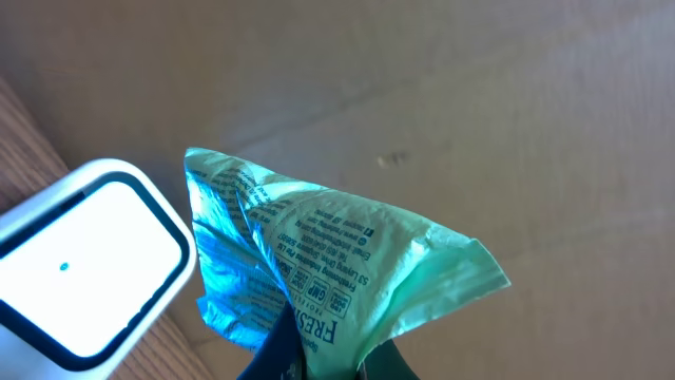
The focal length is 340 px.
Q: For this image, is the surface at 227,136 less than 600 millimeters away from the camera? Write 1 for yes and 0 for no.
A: 1
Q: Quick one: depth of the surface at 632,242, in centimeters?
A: 23.4
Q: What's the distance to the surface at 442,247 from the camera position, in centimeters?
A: 8.1
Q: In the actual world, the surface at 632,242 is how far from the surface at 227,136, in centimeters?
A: 29.4
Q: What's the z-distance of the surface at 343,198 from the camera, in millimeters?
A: 91
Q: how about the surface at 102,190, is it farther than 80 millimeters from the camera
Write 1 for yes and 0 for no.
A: 1
